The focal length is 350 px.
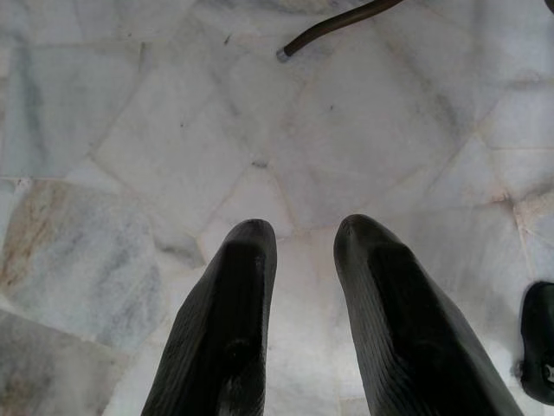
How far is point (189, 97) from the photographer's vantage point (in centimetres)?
76.8

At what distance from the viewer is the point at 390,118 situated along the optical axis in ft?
2.223

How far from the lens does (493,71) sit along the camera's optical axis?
65.2cm

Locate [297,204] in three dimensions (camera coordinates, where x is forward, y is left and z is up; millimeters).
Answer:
(700, -37, 6)

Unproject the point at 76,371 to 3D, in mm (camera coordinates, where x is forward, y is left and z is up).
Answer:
(772, 445, -359)

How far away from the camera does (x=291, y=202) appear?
703 mm

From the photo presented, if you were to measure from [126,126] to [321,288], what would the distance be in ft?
1.837

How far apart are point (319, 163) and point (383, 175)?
0.411 feet

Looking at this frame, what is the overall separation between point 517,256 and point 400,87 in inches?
14.69

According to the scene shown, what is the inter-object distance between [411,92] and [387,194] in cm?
20.4

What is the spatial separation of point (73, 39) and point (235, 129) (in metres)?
0.484

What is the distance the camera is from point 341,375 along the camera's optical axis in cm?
65.4

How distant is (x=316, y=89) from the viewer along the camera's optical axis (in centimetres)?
70.9

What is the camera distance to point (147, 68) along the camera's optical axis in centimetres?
80.5

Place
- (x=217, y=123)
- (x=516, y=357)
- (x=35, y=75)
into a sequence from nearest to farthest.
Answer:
(x=516, y=357) → (x=217, y=123) → (x=35, y=75)

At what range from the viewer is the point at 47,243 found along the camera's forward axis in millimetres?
806

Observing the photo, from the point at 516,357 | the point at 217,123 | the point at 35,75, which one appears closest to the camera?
the point at 516,357

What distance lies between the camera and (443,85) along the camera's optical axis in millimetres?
665

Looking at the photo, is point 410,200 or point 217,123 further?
point 217,123

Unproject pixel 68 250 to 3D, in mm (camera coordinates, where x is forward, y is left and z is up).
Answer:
(793, 475, -95)

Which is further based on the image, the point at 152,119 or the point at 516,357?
the point at 152,119

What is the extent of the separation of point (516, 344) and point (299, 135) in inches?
21.19

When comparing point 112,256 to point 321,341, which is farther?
point 112,256
